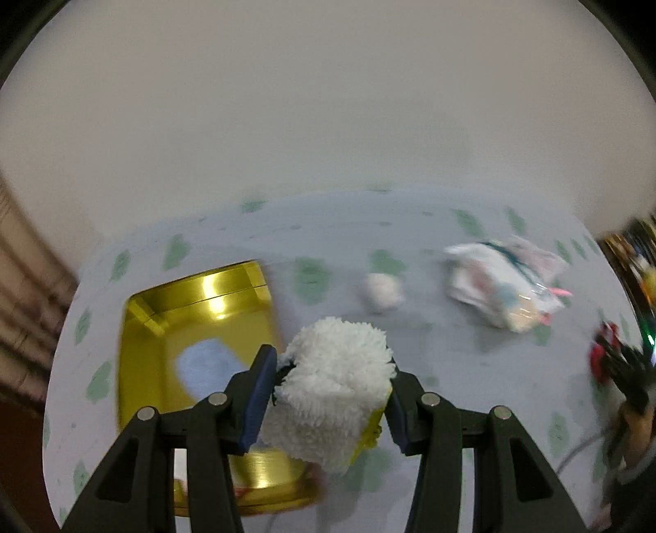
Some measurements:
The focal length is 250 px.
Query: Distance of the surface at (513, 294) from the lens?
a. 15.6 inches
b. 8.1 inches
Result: b
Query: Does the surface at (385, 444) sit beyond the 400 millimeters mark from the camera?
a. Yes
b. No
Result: b
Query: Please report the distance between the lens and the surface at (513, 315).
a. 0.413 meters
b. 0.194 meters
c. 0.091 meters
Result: b
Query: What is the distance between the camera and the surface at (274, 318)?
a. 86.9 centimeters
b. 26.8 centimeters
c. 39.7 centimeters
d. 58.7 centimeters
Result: b
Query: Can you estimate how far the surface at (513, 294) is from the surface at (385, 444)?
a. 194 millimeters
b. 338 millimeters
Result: a
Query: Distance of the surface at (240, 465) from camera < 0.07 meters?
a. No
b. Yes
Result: a
